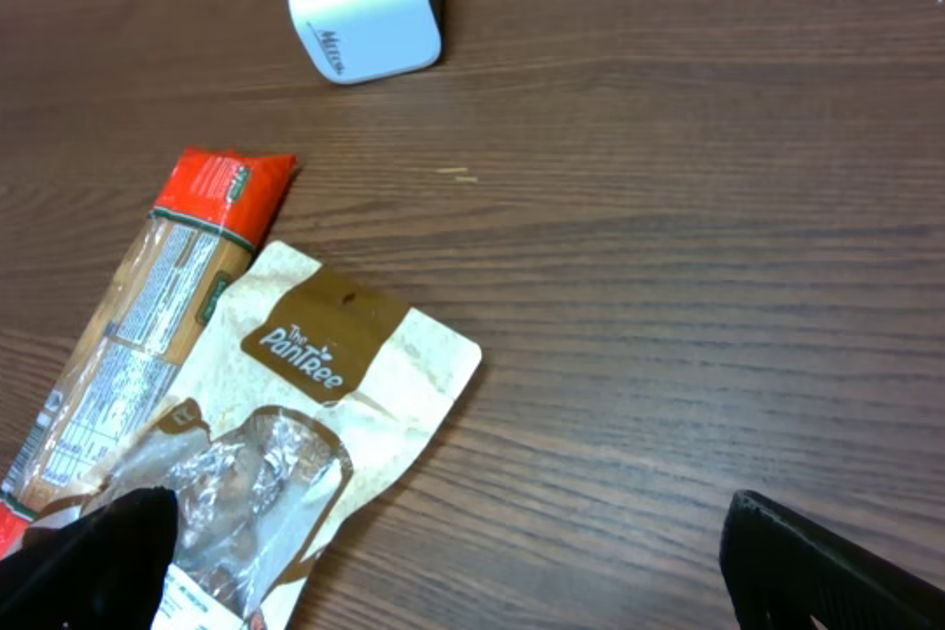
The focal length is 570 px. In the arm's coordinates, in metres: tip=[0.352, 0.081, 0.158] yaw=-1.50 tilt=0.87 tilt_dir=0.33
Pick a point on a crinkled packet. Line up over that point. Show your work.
Crinkled packet: pixel (319, 384)
Going straight down, the gripper lands at: (560, 540)
Gap right in the image ≈ -0.109 m
Gap up in the image ≈ 0.072 m
Image right, in the arm's axes = (cos(yaw), sin(yaw)) = (cos(-1.50), sin(-1.50)) = (0.071, -0.997)
Image up, in the arm's axes = (-sin(yaw), cos(yaw)) = (0.997, 0.071)
Move = gap right × image right + gap up × image up = -0.109 × (0.071, -0.997) + 0.072 × (0.997, 0.071) = (0.064, 0.114) m
Target = tip + move = (0.352, 0.081) + (0.064, 0.114) = (0.416, 0.195) m
Length of the move = √(0.064² + 0.114²) = 0.131 m
Lined up before moving (within 0.02 m)? 0.131 ≥ 0.02, so no
